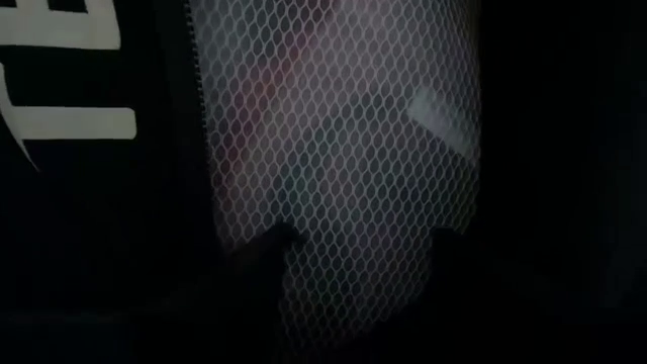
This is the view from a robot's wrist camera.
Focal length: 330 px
**Estimate, in the real 3D scene, the distance from pixel 344,146 to pixel 399,120. Measure in mm. No need to be exact.**
21 mm

**Less than 60 mm from the camera: is that where pixel 344,146 is? (yes/no)**
no

**How far is pixel 84,103 from me, looking through this camera? Measure in mm. No need to be exact.**
99 mm

**What is the Euclidean distance between pixel 356,139 and pixel 102,53? Measure in mm. No need to be exact.**
82 mm

**Pixel 358,211 from pixel 60,129, distance? Measure in mm. No need to be exact.**
96 mm

**Range to pixel 102,53? Measure in mm. No need to be exact.**
98 mm

